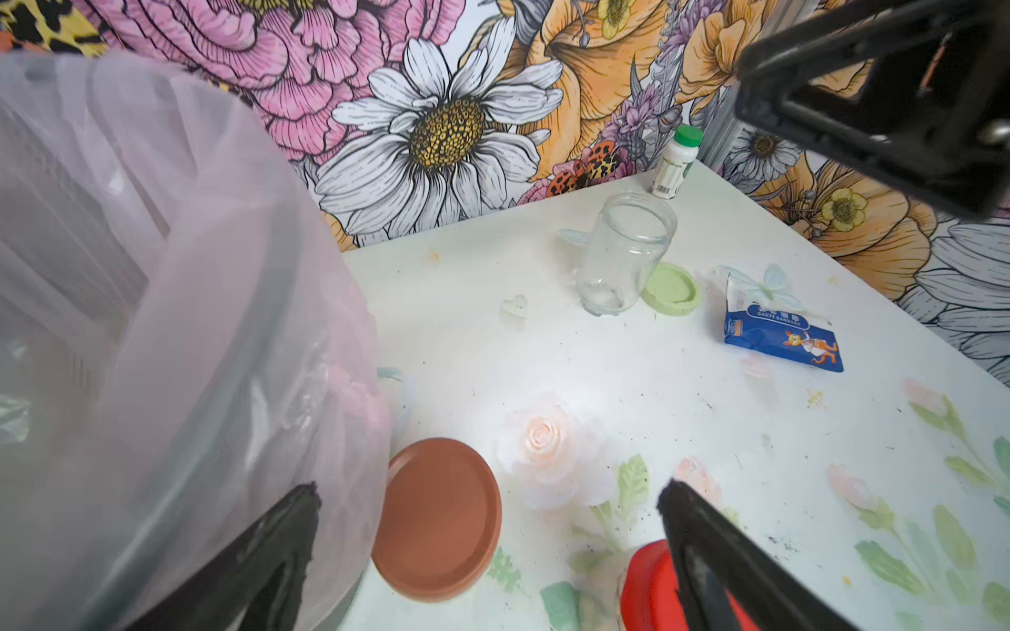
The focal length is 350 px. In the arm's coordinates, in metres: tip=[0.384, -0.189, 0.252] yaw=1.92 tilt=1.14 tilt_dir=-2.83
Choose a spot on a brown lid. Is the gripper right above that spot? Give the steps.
Brown lid: pixel (440, 527)
Where the gripper would land: (476, 558)
Gap right in the picture ≈ -0.022 m
Gap up in the picture ≈ 0.013 m
Picture right, in the arm's axes = (cos(yaw), sin(yaw)) = (cos(1.92), sin(1.92)) = (-0.342, 0.940)
Picture up, in the arm's axes = (-sin(yaw), cos(yaw)) = (-0.940, -0.342)
Move = gap right × picture right + gap up × picture up = -0.022 × (-0.342, 0.940) + 0.013 × (-0.940, -0.342) = (-0.005, -0.025) m
Target = tip + move = (0.384, -0.189) + (-0.005, -0.025) = (0.379, -0.214) m
Length of the move = √((-0.005)² + (-0.025)²) = 0.025 m
Lined up (within 0.02 m)? 0.025 ≥ 0.02, so no
